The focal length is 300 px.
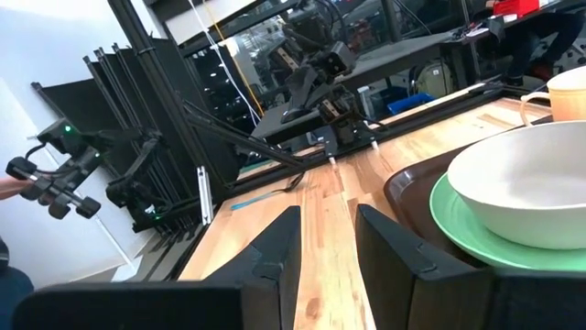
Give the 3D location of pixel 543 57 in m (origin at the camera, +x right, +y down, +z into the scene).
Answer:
(2.059, -0.905, 2.454)

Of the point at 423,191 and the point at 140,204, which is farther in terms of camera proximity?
the point at 140,204

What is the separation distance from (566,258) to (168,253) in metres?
2.93

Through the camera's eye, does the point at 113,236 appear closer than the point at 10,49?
No

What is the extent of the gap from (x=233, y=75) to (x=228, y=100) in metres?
0.29

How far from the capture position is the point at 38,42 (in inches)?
90.12

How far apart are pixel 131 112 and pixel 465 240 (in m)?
2.75

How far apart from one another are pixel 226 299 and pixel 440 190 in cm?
38.8

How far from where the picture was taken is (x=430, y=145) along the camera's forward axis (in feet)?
1.98

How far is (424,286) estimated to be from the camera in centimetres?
5.6

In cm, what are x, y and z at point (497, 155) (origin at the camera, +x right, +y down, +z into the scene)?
(24.3, -1.2, 35.7)

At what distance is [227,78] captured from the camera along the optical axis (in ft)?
11.15

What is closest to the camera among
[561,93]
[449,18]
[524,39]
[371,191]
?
[561,93]

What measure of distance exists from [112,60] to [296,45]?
97.09 inches

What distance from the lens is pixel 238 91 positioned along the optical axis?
3.43 meters

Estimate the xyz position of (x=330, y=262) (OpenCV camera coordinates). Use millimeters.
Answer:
(46, 130, 398)

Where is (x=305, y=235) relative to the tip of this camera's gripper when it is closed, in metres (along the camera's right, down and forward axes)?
(0.003, 0.095, 0.377)

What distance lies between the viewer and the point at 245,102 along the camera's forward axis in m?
3.47

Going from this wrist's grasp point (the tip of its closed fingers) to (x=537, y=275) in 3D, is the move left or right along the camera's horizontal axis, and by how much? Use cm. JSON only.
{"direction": "right", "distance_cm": 1.9}

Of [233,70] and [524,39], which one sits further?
[233,70]

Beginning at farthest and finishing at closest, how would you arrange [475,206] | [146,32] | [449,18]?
[449,18]
[146,32]
[475,206]

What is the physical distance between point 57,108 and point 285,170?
2.39 metres

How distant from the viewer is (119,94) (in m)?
2.44

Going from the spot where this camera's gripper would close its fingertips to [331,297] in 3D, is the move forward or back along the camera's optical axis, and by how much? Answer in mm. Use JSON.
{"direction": "forward", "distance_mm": 231}

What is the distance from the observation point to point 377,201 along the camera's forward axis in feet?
1.61

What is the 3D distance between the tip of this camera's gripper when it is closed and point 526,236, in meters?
0.25

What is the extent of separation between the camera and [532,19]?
2306 mm
